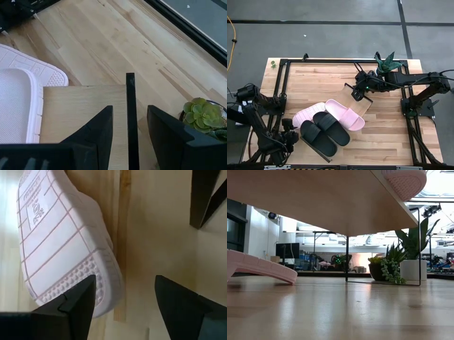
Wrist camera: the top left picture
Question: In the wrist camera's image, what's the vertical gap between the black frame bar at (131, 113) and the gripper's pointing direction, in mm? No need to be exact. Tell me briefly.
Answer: Around 38 mm down, I think.

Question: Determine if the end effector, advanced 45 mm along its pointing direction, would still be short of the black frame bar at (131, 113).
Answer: yes

